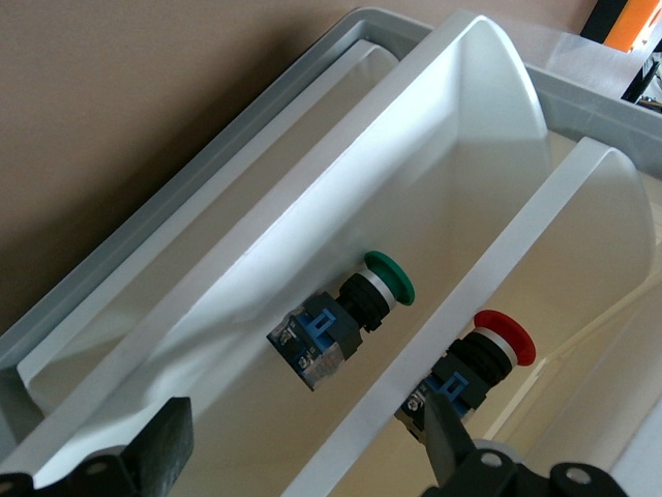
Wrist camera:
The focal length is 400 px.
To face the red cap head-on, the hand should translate 3.8 inches to the right and 0.8 inches up.
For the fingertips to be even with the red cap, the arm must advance 2.2 inches.
